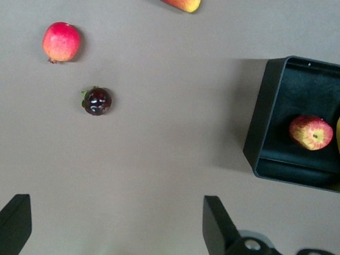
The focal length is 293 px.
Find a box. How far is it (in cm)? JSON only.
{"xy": [262, 131], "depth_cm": 56.2}
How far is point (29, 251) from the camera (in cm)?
74.5
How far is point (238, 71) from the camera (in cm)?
63.7
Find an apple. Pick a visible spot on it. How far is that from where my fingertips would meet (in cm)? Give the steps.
Where the fingertips would meet: pixel (116, 210), depth ≈ 16.4 cm
Apple: pixel (311, 133), depth ≈ 58.6 cm
Forward = object depth − fingertip depth = 58.6 − 16.4 = 42.2 cm
Right of the fingertips ≈ 36.8 cm
Down from the fingertips ≈ 0.4 cm
Distance = √(forward² + right² + down²) = √(42.2² + 36.8² + 0.4²) = 56.0 cm
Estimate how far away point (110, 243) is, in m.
0.730
